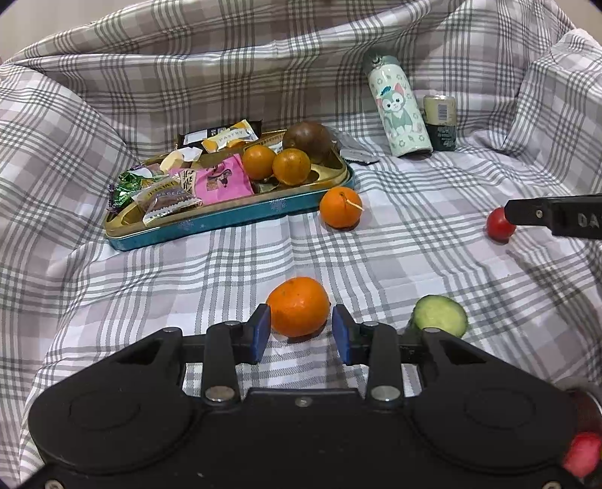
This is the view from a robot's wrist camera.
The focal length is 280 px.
How far from the camera would you say the spot at (259,258) is in cm?

25.1

Estimate the distance from the camera to the spot at (313,356). (in cm)

17.5

What's the camera's distance to the spot at (491,341) in cm?

16.2

Give me the direct distance from the spot at (161,195) to the spot at (259,258). (in cm)

12.8

